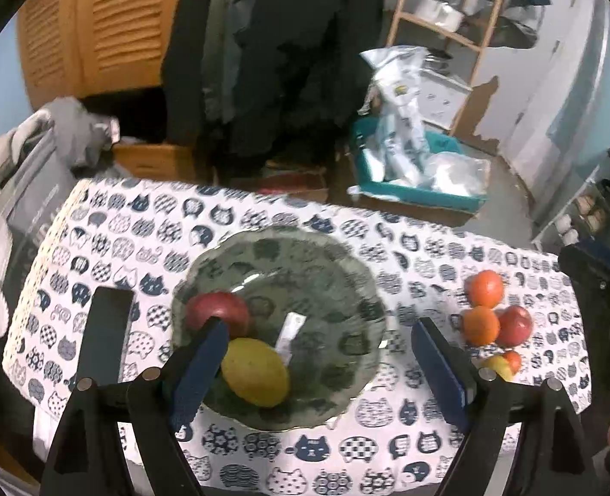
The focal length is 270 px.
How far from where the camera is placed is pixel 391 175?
60.2cm

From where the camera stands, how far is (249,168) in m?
0.816

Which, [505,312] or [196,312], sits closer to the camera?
[196,312]

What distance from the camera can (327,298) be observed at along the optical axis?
34.1 centimetres

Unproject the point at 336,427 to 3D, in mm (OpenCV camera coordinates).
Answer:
(33, 203, 247)

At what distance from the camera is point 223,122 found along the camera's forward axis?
1.759 ft

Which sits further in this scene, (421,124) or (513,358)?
(421,124)

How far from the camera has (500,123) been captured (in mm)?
1335

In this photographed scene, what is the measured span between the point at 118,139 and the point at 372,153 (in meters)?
0.825

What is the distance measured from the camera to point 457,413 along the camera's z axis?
0.060 m

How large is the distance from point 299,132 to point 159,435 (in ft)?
2.221

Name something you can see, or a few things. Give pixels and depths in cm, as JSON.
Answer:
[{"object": "black phone", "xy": [105, 336], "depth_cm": 26.2}, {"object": "dark green patterned plate", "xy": [320, 257], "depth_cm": 36.7}, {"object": "red apple", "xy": [514, 326], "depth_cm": 30.4}, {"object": "yellow pear", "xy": [256, 372], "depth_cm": 22.8}]

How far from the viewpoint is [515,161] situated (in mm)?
1398

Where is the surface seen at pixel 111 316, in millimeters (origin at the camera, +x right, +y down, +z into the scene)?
(-267, 93, 281)

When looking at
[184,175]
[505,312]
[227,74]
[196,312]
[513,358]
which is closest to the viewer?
[196,312]

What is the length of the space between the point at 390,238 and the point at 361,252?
6.4 cm

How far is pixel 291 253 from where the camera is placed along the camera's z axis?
1.227 feet

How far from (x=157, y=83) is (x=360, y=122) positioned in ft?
1.829
